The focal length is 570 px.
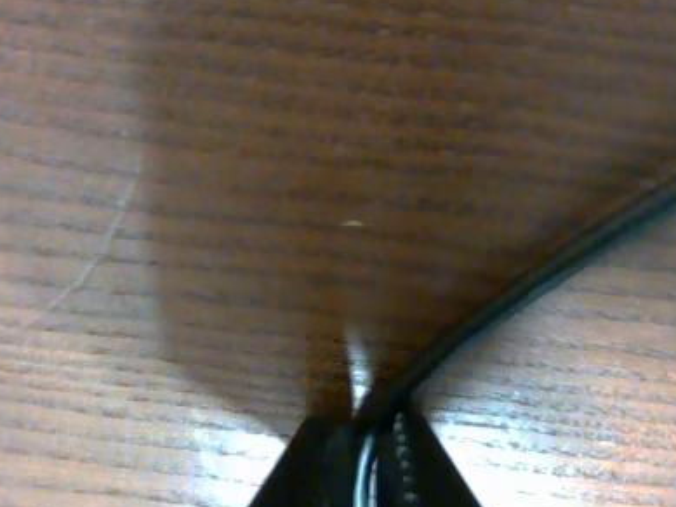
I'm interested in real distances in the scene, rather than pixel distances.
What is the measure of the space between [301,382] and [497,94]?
0.05 metres

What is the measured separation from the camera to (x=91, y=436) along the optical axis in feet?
0.32

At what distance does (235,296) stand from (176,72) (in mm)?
32

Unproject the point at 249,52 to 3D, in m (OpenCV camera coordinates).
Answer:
(-0.011, -0.026, 0.072)

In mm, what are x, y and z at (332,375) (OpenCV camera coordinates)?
(-1, 19, 89)

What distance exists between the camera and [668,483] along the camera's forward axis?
0.09 metres

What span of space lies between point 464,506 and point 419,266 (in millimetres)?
33

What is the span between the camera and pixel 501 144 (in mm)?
75

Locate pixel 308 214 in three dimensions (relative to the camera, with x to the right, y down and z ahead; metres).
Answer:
(-0.004, -0.006, 0.080)

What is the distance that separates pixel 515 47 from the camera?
70 millimetres

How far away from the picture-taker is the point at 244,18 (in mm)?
71

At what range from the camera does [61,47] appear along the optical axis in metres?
0.07

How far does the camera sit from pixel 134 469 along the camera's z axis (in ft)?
0.32

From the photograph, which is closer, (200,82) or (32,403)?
(200,82)

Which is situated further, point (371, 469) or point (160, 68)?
point (371, 469)

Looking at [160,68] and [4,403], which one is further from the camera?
[4,403]

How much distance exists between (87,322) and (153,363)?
0.01 metres

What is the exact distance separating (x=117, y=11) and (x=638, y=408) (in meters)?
0.10

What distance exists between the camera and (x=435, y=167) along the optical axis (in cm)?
7.6

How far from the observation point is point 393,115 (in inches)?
2.91
